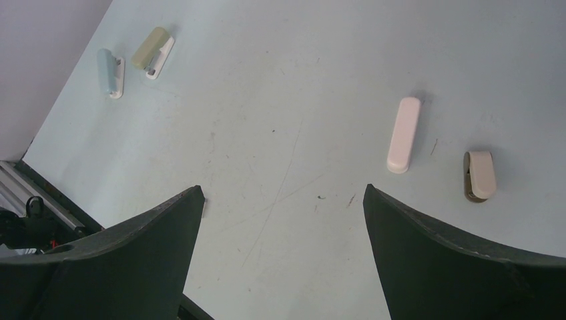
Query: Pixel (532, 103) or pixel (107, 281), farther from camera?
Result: pixel (532, 103)
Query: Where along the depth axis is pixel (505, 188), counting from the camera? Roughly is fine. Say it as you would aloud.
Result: fifteen inches
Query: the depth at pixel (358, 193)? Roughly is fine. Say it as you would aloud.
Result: seventeen inches
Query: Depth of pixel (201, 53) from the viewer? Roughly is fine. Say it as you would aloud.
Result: twenty-four inches
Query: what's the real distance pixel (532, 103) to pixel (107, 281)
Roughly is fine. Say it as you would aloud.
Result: twenty inches
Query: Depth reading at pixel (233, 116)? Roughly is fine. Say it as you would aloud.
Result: twenty-one inches
